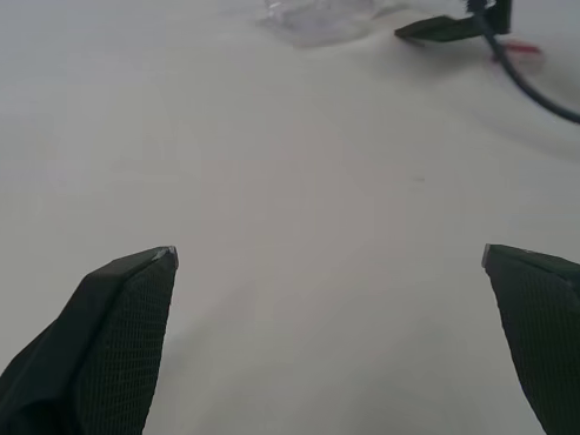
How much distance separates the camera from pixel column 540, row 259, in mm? I'd estimate 86 millimetres.
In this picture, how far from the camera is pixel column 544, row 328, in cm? Pixel column 544, row 328 sits about 7.9 centimetres away.
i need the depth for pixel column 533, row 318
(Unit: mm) Around 82 millimetres.
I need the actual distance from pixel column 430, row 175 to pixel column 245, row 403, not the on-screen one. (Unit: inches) It's about 6.3 inches.
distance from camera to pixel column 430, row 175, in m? Its depth is about 0.234 metres.
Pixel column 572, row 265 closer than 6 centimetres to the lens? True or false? false
